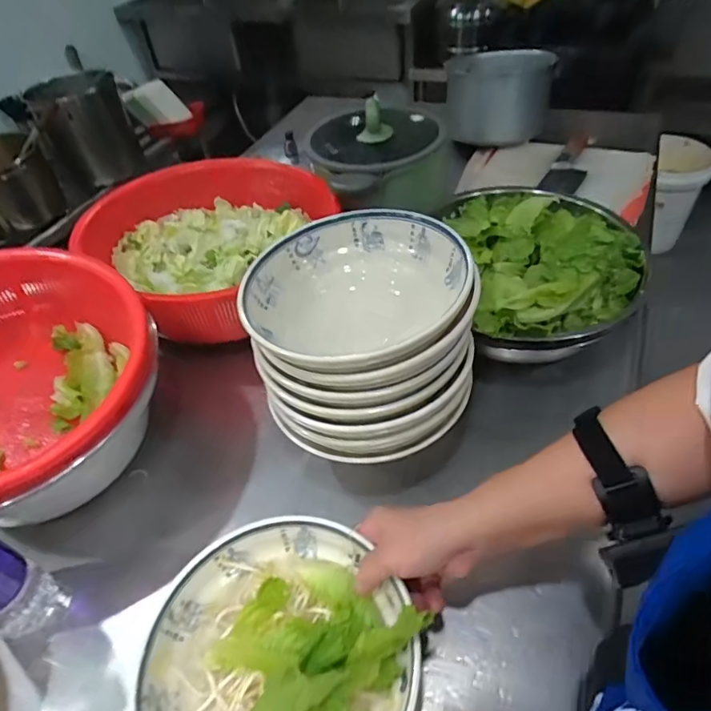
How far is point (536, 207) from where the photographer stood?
70.3 cm

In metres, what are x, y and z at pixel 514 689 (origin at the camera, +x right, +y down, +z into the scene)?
(0.133, 0.279, 0.431)

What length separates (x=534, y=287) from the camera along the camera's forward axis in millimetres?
625

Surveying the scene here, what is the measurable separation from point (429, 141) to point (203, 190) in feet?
1.348

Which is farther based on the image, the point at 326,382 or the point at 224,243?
the point at 224,243

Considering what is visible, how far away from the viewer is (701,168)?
2.103 m

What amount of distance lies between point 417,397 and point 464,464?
18.7cm

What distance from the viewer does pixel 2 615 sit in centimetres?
47.8

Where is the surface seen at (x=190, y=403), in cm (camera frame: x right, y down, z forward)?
(-22.6, 6.5, 70.9)

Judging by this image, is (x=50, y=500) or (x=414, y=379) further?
(x=50, y=500)

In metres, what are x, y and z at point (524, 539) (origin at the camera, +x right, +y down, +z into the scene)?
(0.128, 0.140, 0.393)

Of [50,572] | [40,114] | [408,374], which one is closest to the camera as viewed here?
[408,374]

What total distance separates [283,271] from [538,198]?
0.396 meters

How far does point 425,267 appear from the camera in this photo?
0.532m

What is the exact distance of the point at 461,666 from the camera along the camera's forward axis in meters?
0.445

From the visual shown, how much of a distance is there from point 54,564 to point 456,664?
1.398 feet

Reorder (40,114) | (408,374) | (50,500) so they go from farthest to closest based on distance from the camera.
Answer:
(40,114), (50,500), (408,374)

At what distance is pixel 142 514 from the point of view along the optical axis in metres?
0.598

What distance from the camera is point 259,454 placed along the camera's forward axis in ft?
2.077

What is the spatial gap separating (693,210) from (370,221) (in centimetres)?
214.1

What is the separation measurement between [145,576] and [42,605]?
98 millimetres

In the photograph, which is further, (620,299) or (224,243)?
(224,243)

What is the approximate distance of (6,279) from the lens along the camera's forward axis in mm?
630
